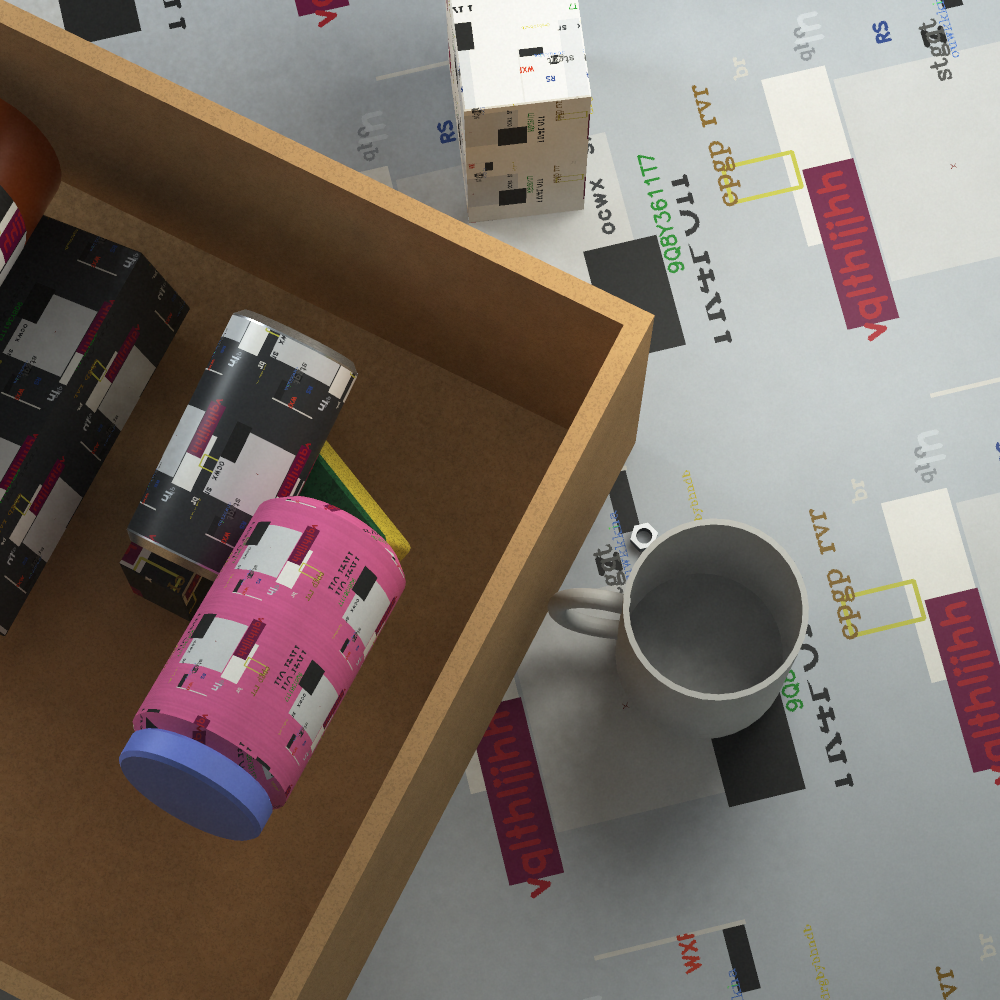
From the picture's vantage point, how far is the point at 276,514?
1.318 m

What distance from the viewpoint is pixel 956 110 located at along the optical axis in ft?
5.204

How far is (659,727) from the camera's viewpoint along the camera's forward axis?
59.19 inches

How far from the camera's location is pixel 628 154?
5.187ft

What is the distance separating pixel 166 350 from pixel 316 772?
0.755ft

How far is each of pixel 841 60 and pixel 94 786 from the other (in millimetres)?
561

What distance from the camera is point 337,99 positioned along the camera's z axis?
5.216 ft

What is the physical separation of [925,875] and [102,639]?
1.444 feet

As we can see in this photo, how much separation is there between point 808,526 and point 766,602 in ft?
0.165

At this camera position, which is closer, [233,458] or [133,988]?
[233,458]

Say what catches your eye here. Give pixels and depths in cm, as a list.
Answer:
- box [519,105]: 141.7 cm
- nut [639,529]: 152.3 cm

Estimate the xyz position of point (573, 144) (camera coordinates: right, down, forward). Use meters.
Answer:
(0.037, -0.180, 1.476)

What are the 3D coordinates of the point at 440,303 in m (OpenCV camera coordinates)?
(-0.029, -0.097, 1.439)

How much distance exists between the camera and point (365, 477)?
60.41 inches

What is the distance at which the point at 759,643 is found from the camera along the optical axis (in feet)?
4.955

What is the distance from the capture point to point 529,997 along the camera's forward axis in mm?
1471

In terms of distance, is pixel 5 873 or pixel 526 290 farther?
pixel 5 873

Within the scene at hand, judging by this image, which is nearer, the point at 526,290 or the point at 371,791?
the point at 526,290
